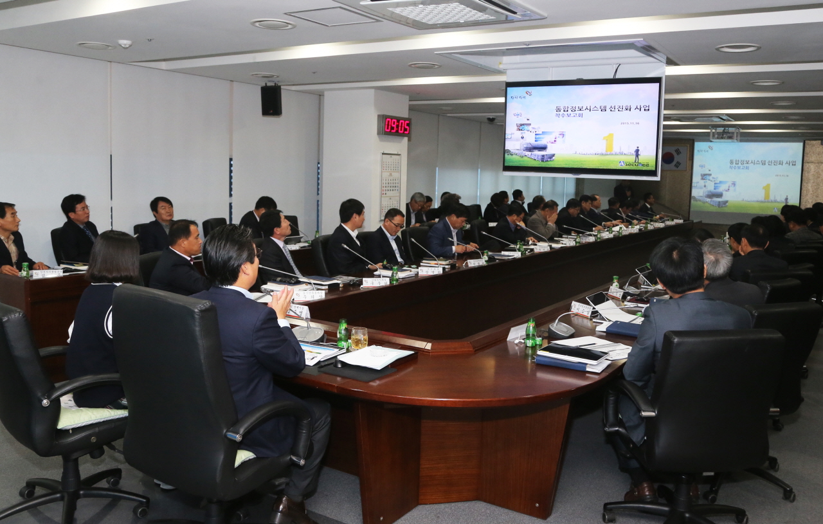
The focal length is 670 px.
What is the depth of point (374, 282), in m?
4.184
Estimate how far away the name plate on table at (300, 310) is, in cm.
316.6
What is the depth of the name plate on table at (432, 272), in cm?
482.8
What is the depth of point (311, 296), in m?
3.652
